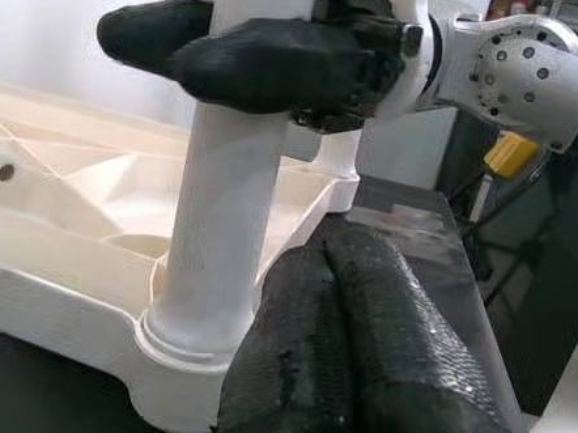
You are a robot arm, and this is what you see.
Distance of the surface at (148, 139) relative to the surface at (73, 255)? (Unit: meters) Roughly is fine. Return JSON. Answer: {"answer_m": 0.22}
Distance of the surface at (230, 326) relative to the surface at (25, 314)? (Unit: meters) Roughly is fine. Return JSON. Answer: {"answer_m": 0.10}
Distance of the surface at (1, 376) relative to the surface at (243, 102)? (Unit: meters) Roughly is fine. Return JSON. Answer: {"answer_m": 0.16}
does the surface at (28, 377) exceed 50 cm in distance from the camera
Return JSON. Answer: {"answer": false}
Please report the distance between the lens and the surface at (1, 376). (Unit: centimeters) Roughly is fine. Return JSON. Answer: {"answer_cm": 22}
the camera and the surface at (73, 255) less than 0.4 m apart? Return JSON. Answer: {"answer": true}
